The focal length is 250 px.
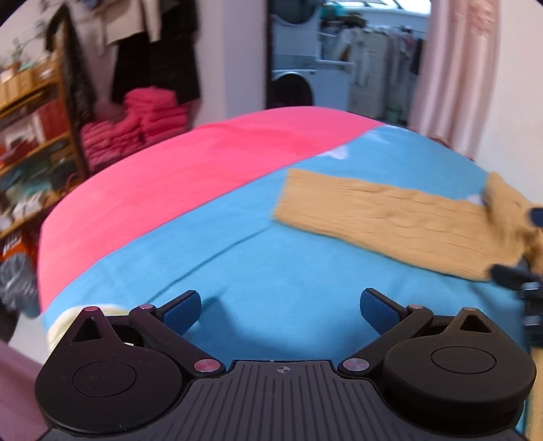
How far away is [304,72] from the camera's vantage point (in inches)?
56.06

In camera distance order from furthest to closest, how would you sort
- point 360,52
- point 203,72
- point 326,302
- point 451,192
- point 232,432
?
point 360,52, point 203,72, point 451,192, point 326,302, point 232,432

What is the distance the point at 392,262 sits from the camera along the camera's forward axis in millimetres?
211

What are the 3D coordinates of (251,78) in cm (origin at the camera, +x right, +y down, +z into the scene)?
(-13.7, -73.5, 104.7)

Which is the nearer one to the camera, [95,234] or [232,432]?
[232,432]

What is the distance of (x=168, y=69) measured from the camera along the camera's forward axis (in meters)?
1.00

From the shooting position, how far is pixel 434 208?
26.8cm

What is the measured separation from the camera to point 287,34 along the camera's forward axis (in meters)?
1.16

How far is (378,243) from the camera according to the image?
0.722 ft

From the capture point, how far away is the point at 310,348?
15.3 cm

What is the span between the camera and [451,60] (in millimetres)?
371

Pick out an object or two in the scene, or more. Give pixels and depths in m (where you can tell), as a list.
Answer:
- washing machine (295,84): 1.455 m
- wooden shelf (40,148)
- mustard-yellow knitted garment (390,221): 0.243 m
- pale pink curtain (457,68): 0.366 m
- bedcover (271,257): 0.213 m
- pink band (190,176)

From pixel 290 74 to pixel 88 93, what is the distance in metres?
1.19

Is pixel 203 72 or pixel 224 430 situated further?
pixel 203 72

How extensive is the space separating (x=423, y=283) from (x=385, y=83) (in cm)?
279.9

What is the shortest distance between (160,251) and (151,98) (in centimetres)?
119.5

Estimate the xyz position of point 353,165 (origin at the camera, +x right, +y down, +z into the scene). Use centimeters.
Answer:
(10.4, -9.5, 34.5)

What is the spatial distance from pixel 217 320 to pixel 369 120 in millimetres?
536
